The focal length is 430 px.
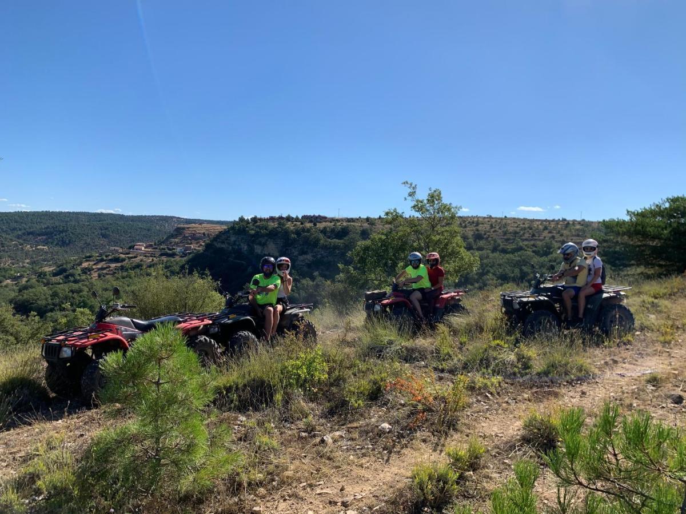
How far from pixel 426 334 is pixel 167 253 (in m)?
44.8

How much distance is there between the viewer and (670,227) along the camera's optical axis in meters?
15.8

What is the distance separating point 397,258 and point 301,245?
23.2 meters

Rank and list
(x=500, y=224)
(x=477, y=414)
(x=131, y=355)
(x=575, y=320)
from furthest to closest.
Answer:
(x=500, y=224) > (x=575, y=320) > (x=477, y=414) > (x=131, y=355)

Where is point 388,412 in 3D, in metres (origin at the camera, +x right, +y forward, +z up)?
(0.45, 4.25, -1.54)

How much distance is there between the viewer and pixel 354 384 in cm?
470

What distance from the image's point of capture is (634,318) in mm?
7789

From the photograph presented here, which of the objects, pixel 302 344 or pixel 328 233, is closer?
pixel 302 344

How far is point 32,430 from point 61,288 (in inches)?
1047

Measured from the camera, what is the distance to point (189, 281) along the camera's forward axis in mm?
11555

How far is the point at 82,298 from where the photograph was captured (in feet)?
59.1

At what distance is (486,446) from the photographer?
11.5 ft

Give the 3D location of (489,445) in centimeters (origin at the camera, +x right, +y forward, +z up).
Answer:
(120, 354, -156)

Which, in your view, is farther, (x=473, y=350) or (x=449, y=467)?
(x=473, y=350)

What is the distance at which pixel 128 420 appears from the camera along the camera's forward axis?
3.61m

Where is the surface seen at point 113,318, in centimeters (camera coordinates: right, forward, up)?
(-275, 514, -74)

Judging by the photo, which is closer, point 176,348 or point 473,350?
point 176,348

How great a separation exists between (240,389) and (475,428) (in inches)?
95.5

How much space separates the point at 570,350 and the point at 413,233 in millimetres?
10939

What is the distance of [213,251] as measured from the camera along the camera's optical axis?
4019cm

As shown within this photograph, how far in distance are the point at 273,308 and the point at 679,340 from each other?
625 cm

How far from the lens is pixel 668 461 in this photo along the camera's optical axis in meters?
1.61

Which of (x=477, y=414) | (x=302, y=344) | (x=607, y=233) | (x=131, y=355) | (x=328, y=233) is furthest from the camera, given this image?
(x=328, y=233)
